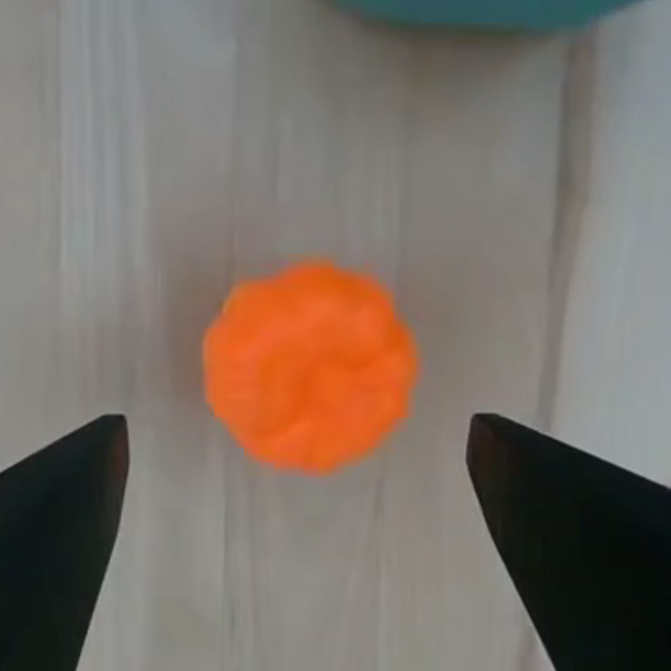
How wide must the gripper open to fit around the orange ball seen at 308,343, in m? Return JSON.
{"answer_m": 0.049}
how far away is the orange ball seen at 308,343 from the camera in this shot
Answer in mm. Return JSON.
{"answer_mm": 134}
